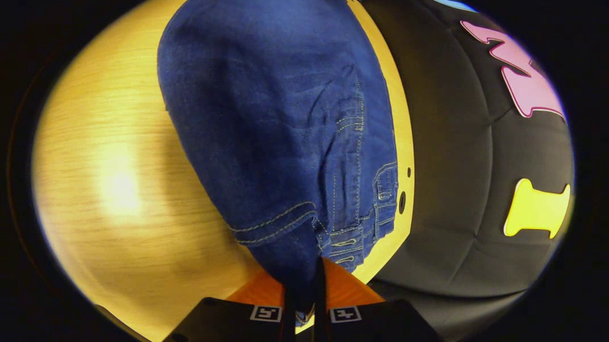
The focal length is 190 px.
[request] The spot at <416, 117> or the spot at <162, 153>: which one is nearer the camera? Answer in JSON.
[reply] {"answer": "spot at <162, 153>"}
[request] Assess if the spot at <447, 153> is at a larger distance from the camera than the spot at <183, 261>. Answer in JSON.
[reply] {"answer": true}
[request] Estimate how far from the lens the spot at <178, 225> is. (in meters) Answer in JSON.
[reply] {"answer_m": 0.082}
[request] The spot at <175, 200> and the spot at <420, 107>: which is further from the camera? Answer in JSON.
[reply] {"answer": "spot at <420, 107>"}
[request] I need the actual distance from the spot at <178, 225> to the spot at <183, 261>, not the on-screen one. (in meters) Answer in JSON.
[reply] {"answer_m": 0.027}
[request] Estimate how far the spot at <420, 107> lies from the spot at <175, 200> in the physical scene. (in meters) Answer in JSON.
[reply] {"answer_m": 0.576}
